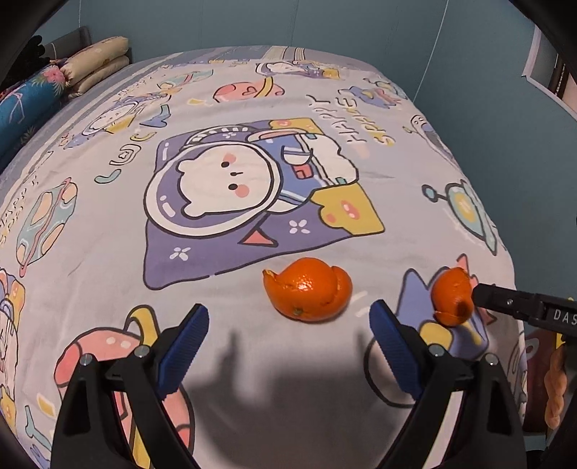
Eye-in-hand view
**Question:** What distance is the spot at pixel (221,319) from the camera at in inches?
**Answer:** 6.3

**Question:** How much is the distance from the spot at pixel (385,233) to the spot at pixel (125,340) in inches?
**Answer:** 10.7

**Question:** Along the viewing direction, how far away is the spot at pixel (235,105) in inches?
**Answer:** 13.8

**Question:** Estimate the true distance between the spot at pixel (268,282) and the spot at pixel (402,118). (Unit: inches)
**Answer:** 19.8

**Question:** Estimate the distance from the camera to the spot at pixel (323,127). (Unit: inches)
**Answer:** 12.7

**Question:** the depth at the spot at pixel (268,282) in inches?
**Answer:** 6.2

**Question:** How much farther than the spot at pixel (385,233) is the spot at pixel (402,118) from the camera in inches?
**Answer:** 7.5

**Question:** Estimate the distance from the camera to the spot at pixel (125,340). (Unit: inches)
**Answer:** 5.4

